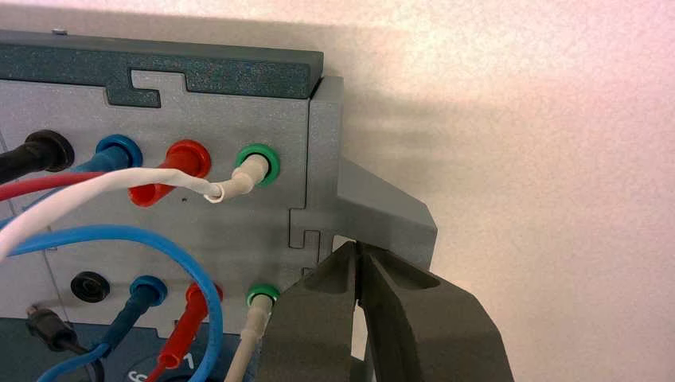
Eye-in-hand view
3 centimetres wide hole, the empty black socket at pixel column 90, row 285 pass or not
yes
